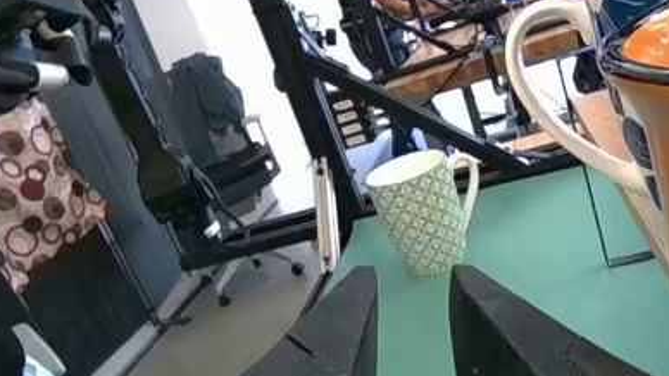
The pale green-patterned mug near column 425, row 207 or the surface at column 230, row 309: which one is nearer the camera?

That would be the pale green-patterned mug near column 425, row 207.

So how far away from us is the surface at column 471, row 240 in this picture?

Roughly 0.59 meters.

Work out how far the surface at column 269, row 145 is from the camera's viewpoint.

It's 2.29 meters away.

